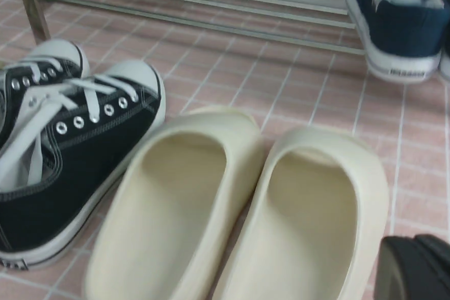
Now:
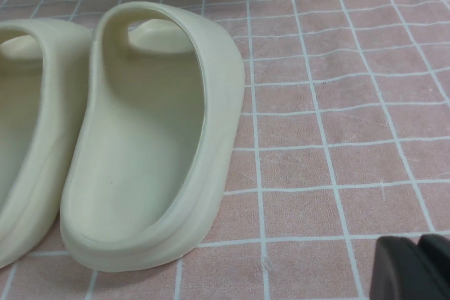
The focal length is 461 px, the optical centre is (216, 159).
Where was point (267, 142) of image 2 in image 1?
hidden
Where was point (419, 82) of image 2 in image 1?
out of view
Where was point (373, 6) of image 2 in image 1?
out of view
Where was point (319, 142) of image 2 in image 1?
out of view
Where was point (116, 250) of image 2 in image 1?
out of view
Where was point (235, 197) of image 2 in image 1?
out of view
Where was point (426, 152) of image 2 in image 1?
out of view
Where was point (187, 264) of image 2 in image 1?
out of view
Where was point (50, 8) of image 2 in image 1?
[219, 75]
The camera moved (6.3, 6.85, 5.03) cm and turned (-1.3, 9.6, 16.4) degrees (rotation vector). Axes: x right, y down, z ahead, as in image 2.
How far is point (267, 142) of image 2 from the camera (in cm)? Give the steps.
Match in image 1: hidden, so can't triangulate
Depth by eye ≈ 33.0 cm
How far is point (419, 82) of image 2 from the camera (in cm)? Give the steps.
Match in image 1: out of view, so can't triangulate
Depth by eye ≈ 36.3 cm
